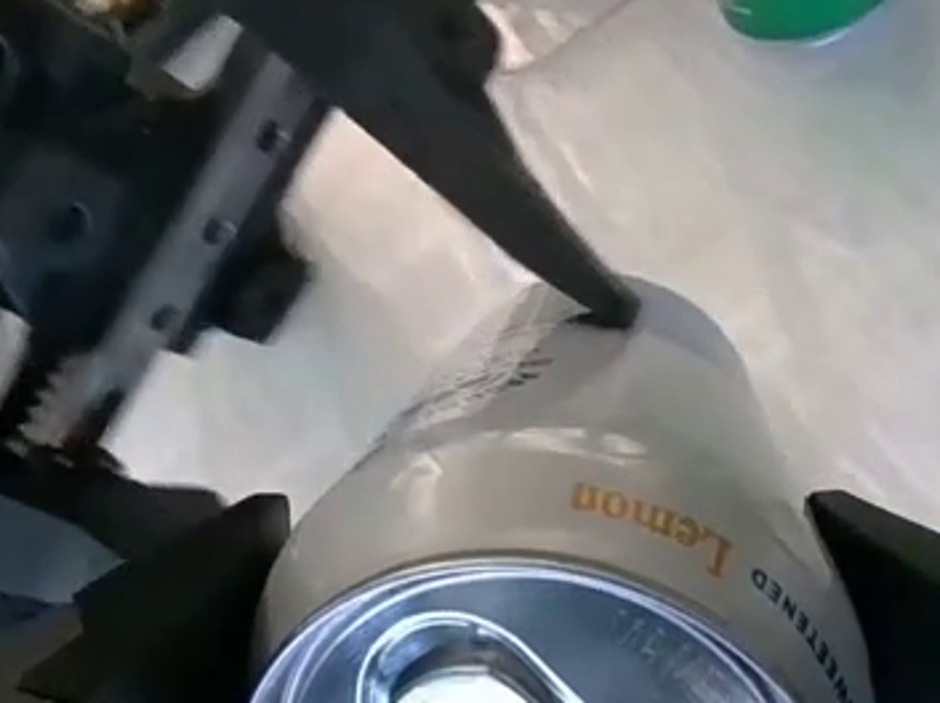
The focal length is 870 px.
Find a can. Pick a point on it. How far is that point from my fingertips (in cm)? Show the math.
Where the fingertips would meet: pixel (557, 537), depth: about 11.0 cm
Can: pixel (563, 683), depth: about 8.0 cm
Forward = object depth - fingertip depth = 8.0 - 11.0 = -3.0 cm
Right of the fingertips: about -0.2 cm
Down from the fingertips: about 0.8 cm
Straight-line distance = sqrt(forward^2 + right^2 + down^2) = sqrt((-3.0)^2 + (-0.2)^2 + 0.8^2) = 3.1 cm
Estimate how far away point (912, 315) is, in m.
0.238
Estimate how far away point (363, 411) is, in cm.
32.1
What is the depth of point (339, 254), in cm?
37.0
